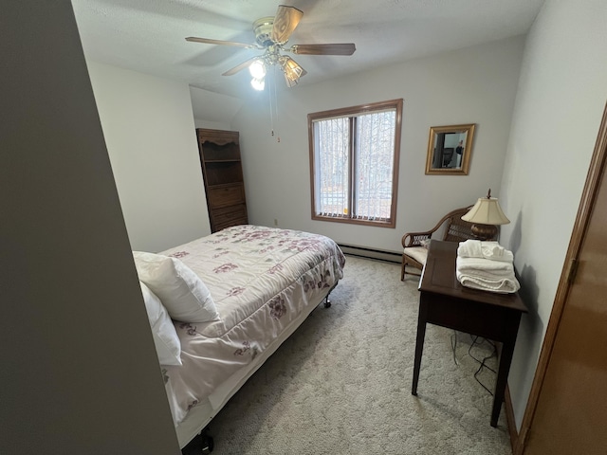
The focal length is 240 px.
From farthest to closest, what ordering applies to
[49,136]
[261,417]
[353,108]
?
[353,108] > [261,417] > [49,136]

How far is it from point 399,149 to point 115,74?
3.26 meters

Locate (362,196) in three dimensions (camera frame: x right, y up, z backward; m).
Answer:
(0.85, 0.44, -3.40)

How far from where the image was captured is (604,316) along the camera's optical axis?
70cm

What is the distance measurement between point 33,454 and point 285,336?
1.42 metres

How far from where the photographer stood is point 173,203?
3158 mm

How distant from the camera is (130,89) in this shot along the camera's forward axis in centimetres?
263

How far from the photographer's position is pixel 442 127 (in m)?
2.62

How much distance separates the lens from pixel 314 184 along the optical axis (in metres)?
3.65

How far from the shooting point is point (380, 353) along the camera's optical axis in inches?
71.6

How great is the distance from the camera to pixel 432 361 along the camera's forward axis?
172 cm

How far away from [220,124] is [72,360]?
4310 millimetres

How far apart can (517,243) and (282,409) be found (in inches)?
74.7

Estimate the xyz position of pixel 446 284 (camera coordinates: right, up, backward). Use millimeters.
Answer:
(764, -307, -1268)

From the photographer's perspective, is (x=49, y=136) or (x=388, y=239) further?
(x=388, y=239)

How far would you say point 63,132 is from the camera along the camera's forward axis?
0.43 meters

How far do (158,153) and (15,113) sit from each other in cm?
298

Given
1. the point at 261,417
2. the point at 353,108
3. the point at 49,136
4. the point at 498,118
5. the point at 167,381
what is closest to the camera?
the point at 49,136

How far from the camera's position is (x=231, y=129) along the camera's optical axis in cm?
427

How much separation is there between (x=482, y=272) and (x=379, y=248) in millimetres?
2172

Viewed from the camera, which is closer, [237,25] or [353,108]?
[237,25]

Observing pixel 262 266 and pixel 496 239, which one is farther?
pixel 496 239

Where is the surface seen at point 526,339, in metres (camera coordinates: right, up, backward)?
(1.18, -0.59, -1.25)
